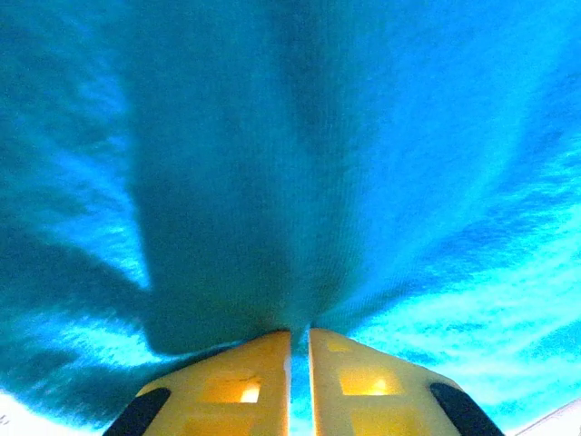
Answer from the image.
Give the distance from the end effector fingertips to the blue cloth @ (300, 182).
1.9 in
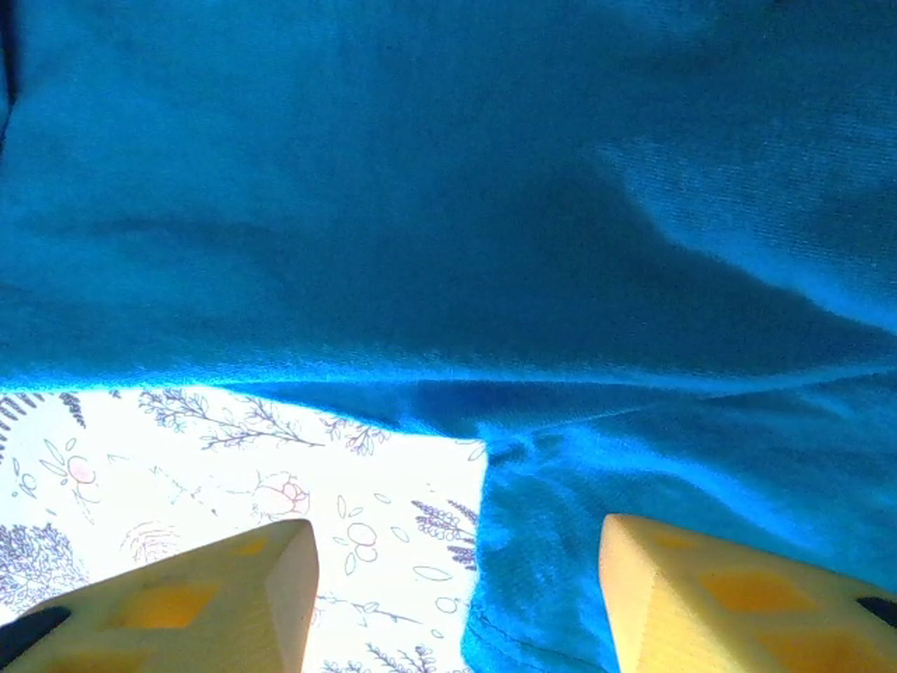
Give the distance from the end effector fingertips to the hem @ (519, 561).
2.1 in
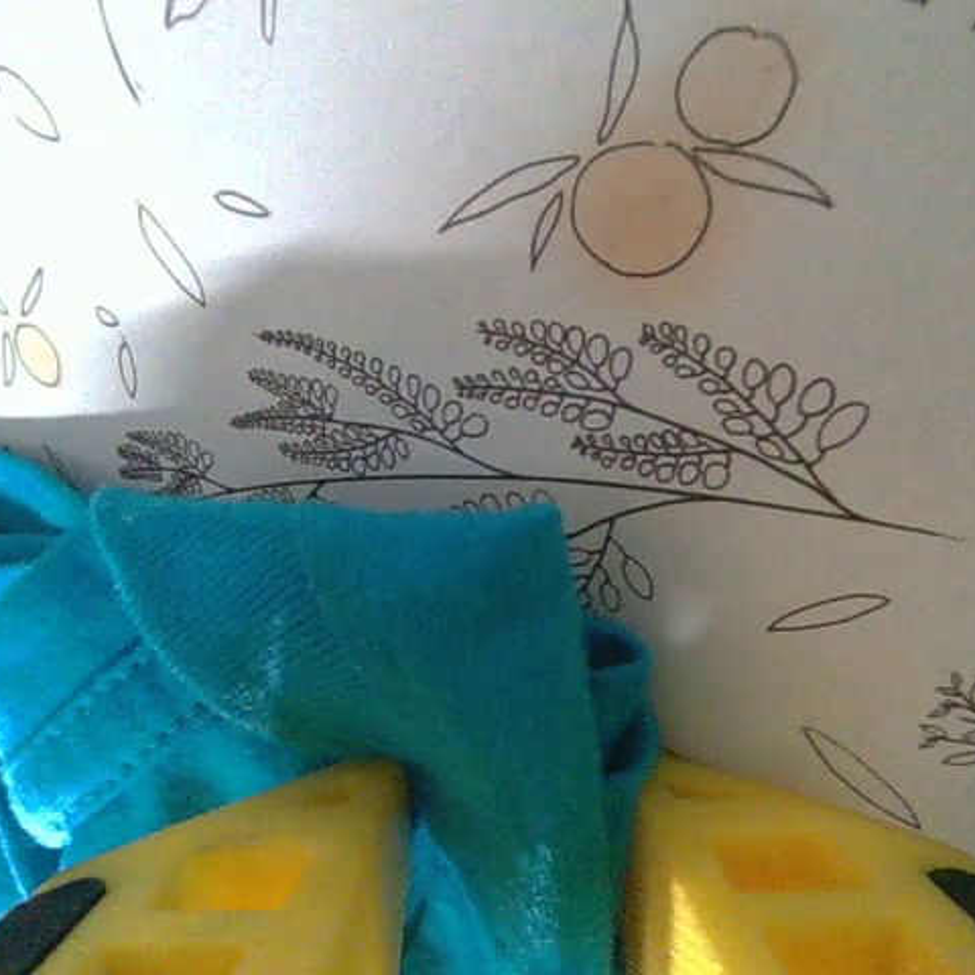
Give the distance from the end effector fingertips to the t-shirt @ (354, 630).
1.4 in
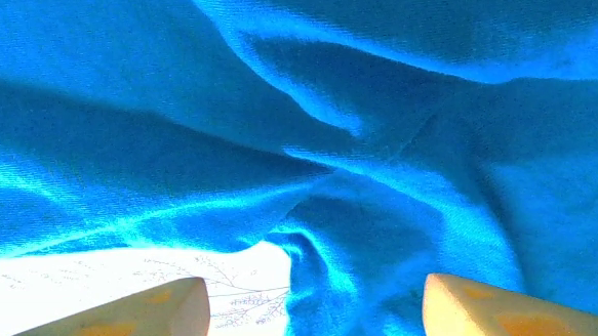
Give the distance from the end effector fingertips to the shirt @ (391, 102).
2.1 in
